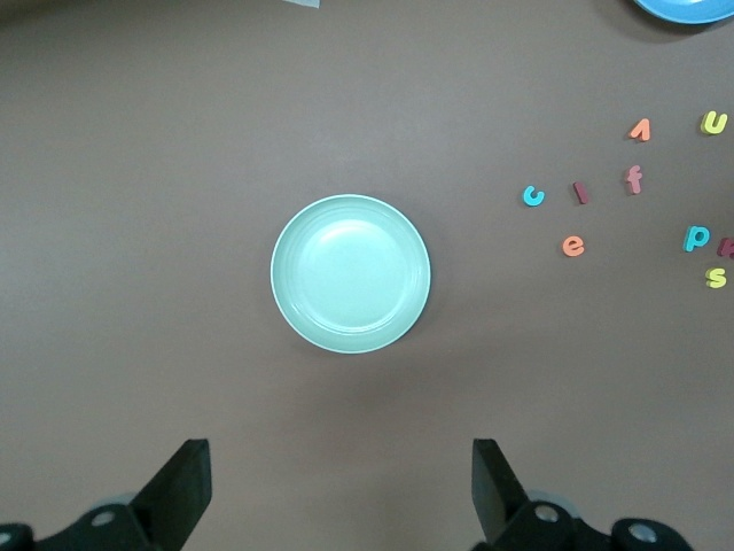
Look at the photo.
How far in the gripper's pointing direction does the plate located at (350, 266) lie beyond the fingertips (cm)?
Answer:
40.7 cm in the pointing direction.
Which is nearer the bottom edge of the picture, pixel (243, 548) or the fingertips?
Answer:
Pixel (243, 548) is closer to the bottom edge than the fingertips.
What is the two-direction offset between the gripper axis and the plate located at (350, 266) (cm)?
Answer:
You'd move 1.6 cm left and 4.4 cm up.
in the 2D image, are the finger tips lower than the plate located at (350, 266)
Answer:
Yes.
